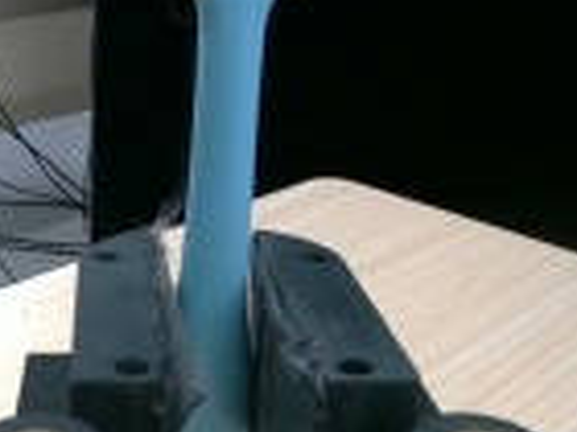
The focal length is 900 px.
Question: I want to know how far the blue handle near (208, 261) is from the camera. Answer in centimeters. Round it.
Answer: About 9 cm

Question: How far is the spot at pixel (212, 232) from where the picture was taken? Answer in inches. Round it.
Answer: About 4 in

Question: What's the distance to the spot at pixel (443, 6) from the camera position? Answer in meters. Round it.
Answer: About 1.26 m

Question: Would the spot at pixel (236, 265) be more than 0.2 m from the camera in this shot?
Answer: No

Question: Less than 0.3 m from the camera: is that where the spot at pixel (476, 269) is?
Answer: No

